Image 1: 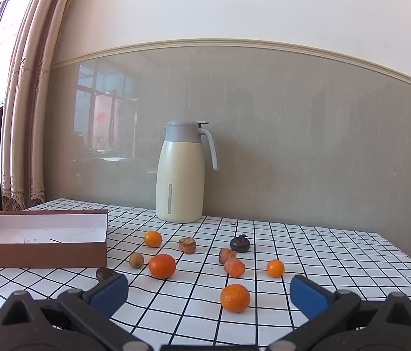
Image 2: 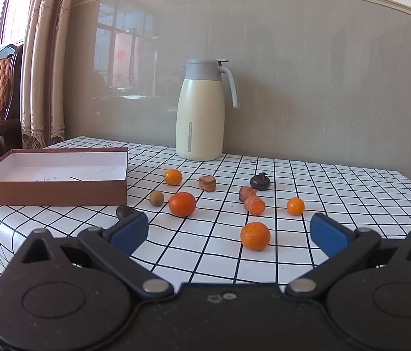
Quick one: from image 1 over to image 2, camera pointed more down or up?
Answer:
down
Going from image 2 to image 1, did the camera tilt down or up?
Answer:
up
